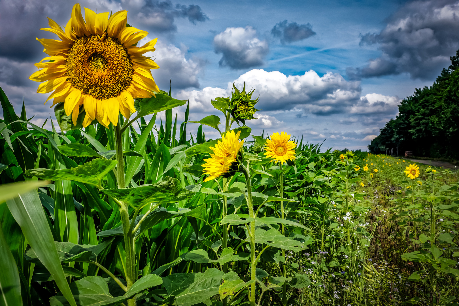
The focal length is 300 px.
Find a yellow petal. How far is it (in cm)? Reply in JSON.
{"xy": [48, 74], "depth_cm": 55.5}
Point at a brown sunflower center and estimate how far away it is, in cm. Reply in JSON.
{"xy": [99, 67], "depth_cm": 55.8}
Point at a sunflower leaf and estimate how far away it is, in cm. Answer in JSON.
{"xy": [152, 193], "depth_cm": 49.3}
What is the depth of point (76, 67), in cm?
55.8
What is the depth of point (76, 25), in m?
0.550
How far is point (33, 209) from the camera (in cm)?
39.6
